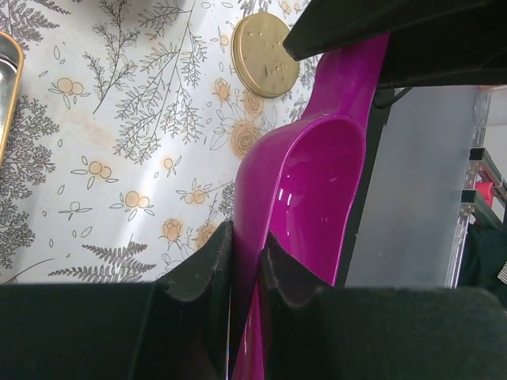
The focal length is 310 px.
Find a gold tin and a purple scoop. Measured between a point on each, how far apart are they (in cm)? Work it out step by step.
Gold tin: at (266, 70), depth: about 31.6 cm
Purple scoop: at (298, 177), depth: about 15.7 cm
Difference across the image: about 11.7 cm
Depth difference = 31.6 - 15.7 = 15.9 cm
Total distance = sqrt(difference across the image^2 + depth difference^2) = sqrt(11.7^2 + 15.9^2) = 19.7 cm
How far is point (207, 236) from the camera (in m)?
0.29
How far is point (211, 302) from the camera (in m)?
0.06
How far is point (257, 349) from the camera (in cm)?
10.8
